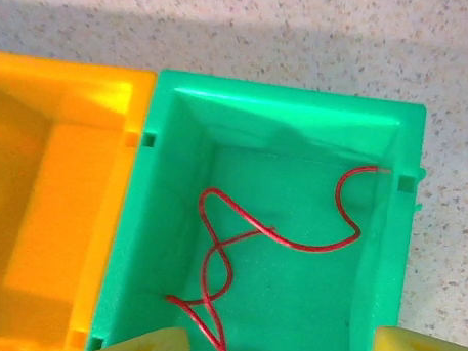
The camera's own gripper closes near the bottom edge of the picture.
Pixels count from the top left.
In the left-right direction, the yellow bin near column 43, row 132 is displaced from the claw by 15.6 centimetres left.
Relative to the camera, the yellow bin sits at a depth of 26.6 centimetres.
